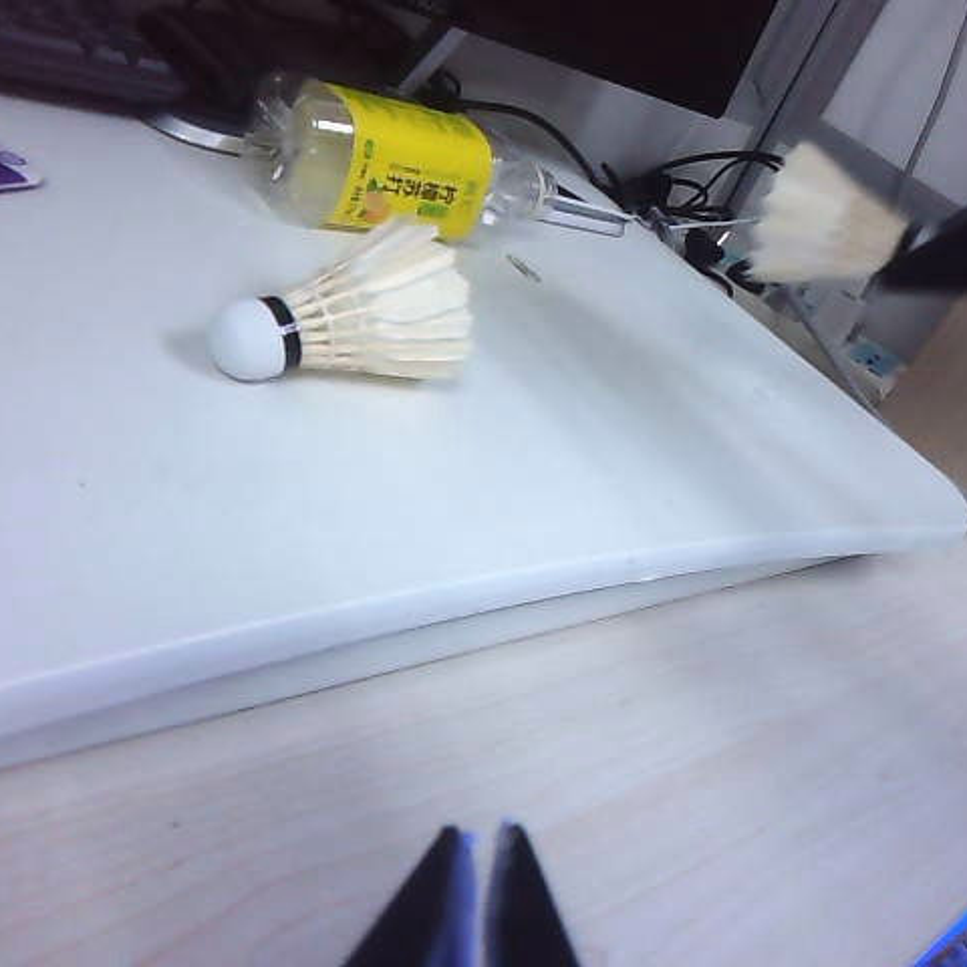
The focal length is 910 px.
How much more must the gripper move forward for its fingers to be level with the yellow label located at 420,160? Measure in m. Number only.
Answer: 0.399
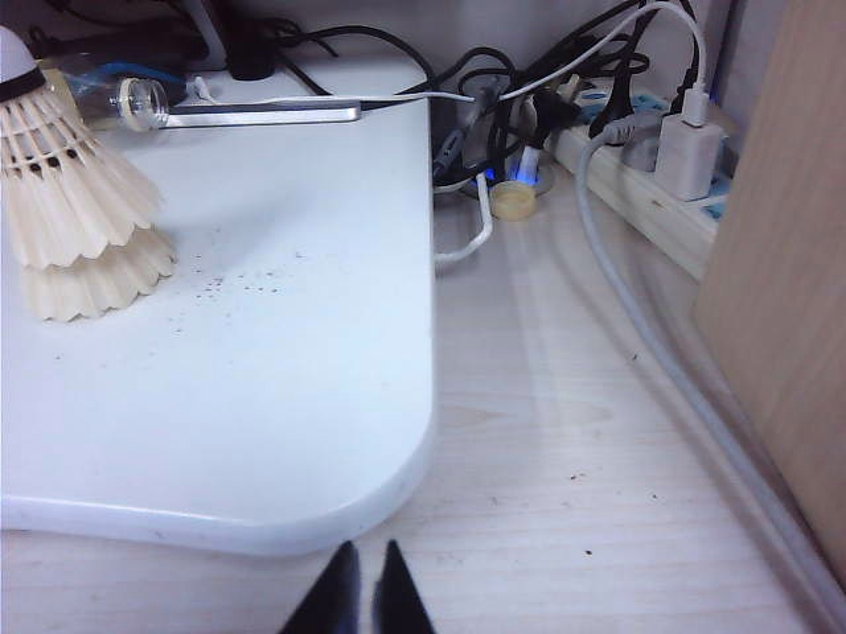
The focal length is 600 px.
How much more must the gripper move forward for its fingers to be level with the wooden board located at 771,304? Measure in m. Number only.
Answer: 0.149
